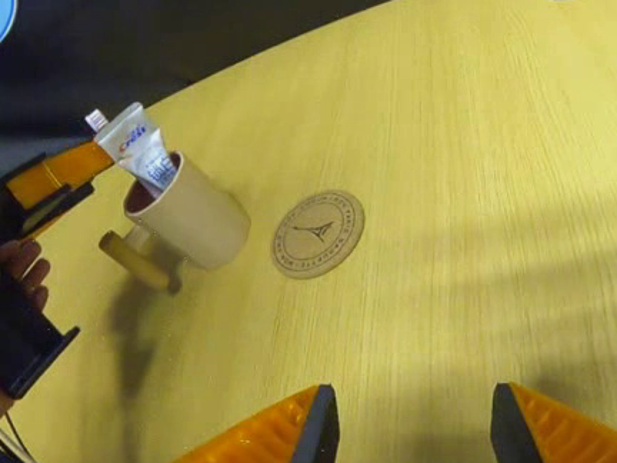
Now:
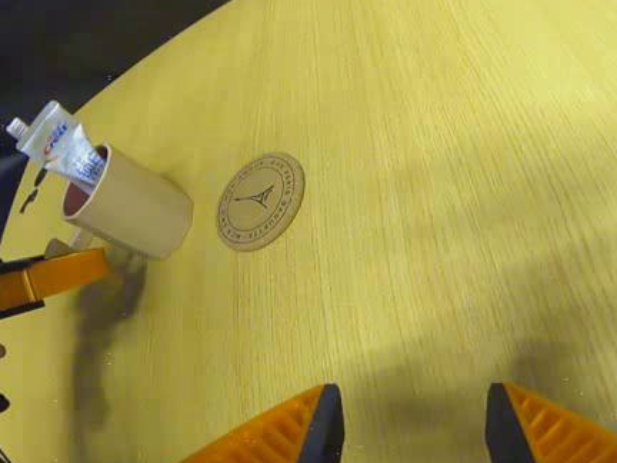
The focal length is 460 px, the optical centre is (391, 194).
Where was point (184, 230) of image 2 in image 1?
[238, 247]
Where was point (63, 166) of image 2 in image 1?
[135, 166]
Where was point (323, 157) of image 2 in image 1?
[384, 201]
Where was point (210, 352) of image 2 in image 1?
[242, 365]
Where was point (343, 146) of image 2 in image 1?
[406, 193]
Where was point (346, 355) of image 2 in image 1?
[375, 389]
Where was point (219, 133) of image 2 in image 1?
[287, 160]
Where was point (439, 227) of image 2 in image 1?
[484, 284]
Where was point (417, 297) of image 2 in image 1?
[452, 346]
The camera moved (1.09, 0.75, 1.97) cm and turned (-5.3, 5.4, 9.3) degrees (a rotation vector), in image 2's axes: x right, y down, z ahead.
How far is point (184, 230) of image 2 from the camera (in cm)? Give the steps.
Same point in image 1: (238, 247)
Lens distortion: too large to triangulate
Depth: about 37.9 cm
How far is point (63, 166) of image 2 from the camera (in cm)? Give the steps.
Same point in image 1: (135, 166)
Lens distortion: too large to triangulate
Depth: about 30.2 cm
